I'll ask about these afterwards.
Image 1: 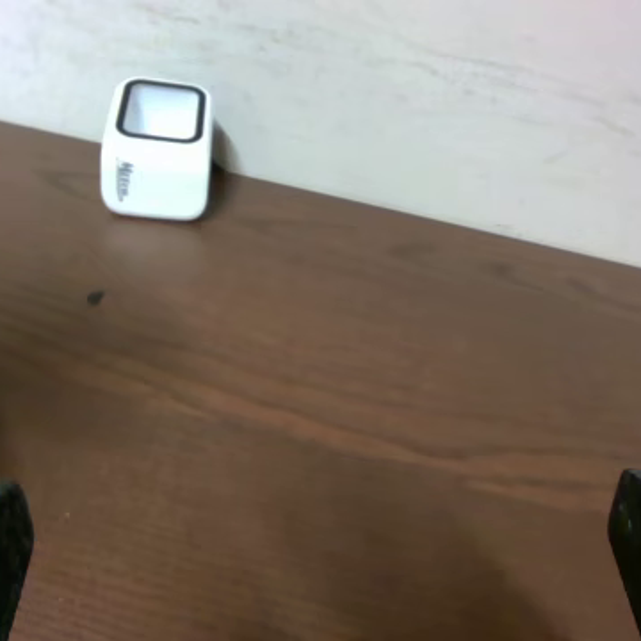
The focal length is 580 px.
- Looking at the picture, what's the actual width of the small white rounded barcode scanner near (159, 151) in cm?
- 8.9 centimetres.
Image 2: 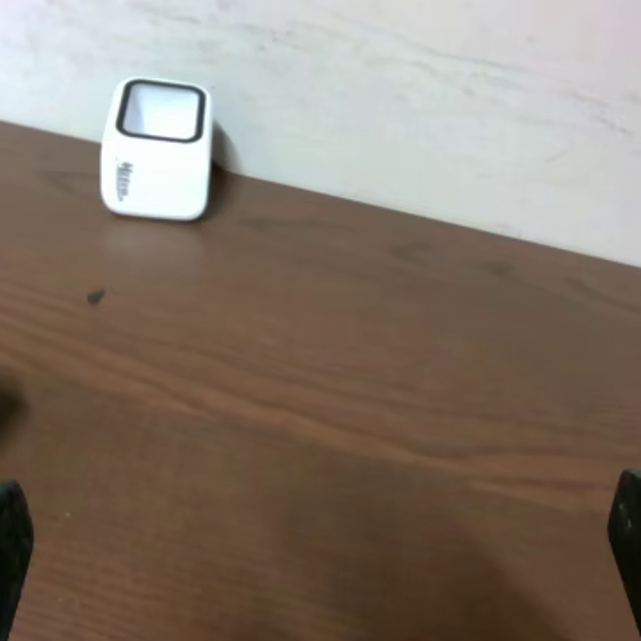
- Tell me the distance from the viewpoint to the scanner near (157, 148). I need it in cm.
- 47.0 centimetres.
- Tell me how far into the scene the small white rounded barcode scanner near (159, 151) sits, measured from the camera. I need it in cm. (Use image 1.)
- 46.7 centimetres.
